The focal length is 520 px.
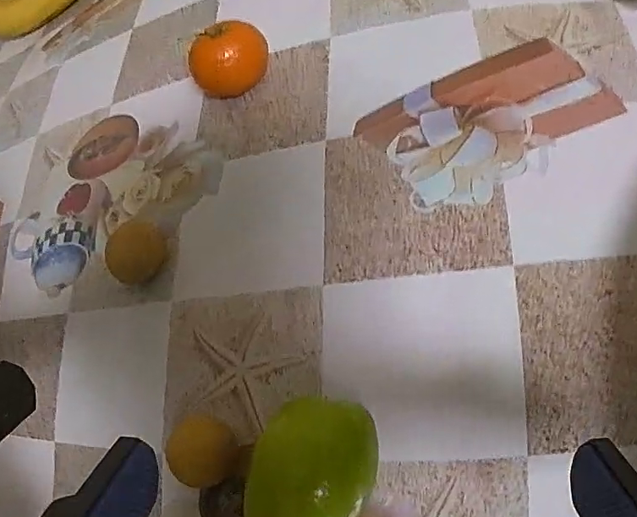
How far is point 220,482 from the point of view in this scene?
0.558 feet

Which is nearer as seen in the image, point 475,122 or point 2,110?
point 475,122

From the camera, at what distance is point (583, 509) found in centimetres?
9.3

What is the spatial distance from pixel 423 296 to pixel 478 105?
0.08 meters

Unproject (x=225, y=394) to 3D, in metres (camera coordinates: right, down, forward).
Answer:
(-0.034, 0.049, 0.182)

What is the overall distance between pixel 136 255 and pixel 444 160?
0.408 ft

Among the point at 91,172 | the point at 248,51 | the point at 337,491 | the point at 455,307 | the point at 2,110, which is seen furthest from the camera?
the point at 2,110

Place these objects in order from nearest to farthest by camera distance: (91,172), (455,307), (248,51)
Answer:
(455,307), (248,51), (91,172)

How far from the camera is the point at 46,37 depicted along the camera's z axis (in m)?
0.35

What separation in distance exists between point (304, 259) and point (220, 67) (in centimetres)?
9.5

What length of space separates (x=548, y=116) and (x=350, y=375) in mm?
118

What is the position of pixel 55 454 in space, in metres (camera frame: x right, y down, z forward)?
(-0.122, 0.086, 0.203)

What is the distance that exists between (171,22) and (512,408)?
0.902 ft

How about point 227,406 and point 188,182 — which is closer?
point 227,406

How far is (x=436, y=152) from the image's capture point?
0.606ft

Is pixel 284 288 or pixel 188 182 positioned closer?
pixel 284 288

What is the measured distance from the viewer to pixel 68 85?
11.90 inches

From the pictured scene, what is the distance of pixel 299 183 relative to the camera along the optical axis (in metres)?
0.20

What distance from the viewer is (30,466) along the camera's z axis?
0.677 feet

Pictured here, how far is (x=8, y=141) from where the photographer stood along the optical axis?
0.31 m

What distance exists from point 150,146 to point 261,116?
6.3cm

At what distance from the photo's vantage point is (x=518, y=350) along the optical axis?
15.0 cm

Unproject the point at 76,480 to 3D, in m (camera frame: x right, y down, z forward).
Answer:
(-0.107, 0.094, 0.193)
